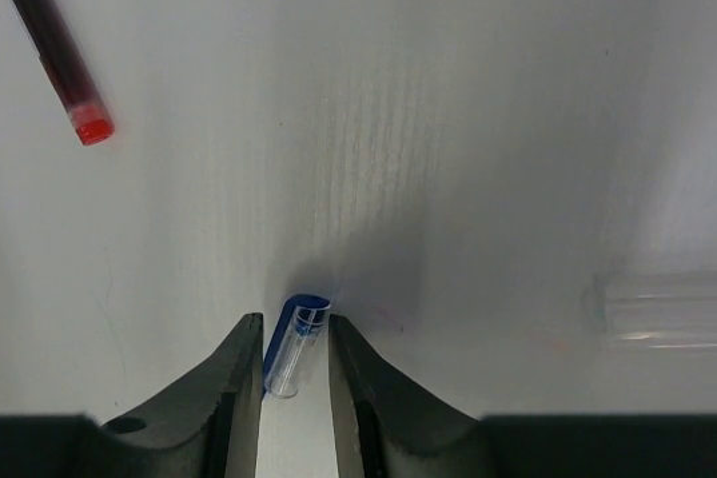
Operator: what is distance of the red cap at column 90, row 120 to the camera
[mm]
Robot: Approx. 158 mm.
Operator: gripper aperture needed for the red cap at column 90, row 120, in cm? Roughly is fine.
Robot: Approx. 1 cm.
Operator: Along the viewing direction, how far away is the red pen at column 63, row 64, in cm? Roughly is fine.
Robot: Approx. 16 cm.
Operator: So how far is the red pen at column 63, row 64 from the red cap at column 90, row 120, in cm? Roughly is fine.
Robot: Approx. 2 cm.
